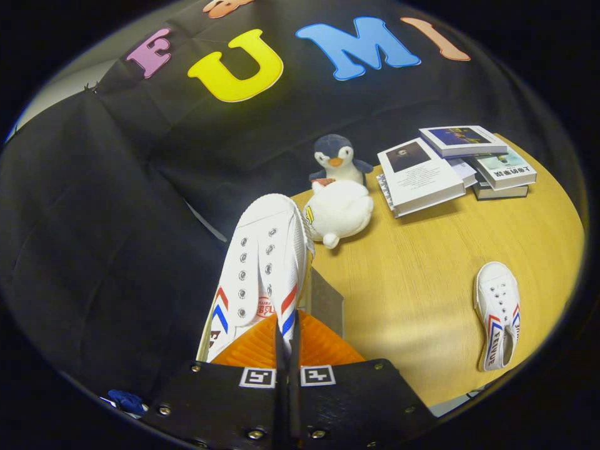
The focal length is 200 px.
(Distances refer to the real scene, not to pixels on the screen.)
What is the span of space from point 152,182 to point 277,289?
0.960m

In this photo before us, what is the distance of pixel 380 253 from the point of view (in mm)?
430

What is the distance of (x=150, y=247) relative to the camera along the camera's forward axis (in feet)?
2.323

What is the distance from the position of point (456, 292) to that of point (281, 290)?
352 mm

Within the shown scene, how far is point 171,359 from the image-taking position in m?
0.588

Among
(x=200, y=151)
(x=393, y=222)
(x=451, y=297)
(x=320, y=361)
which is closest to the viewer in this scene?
(x=320, y=361)

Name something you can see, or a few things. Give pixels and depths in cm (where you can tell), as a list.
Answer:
- white plush toy [339,212]: 45.6 cm
- wooden table [419,281]: 33.9 cm
- penguin plush [339,159]: 49.2 cm
- white canvas shoe [262,262]

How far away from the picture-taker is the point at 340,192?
1.529 feet

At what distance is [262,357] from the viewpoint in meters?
0.080

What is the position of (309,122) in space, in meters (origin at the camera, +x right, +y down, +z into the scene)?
(0.038, -0.417, 0.642)

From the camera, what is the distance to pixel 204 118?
62.9 cm

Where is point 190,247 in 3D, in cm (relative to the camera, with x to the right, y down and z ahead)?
(-52.8, 12.0, 89.2)

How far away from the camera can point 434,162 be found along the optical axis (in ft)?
1.339

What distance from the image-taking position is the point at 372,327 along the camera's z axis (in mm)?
324

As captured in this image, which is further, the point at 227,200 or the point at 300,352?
the point at 227,200

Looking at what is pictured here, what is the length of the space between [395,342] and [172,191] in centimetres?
107.0

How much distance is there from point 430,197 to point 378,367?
0.412 m

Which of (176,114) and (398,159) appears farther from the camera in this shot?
(176,114)
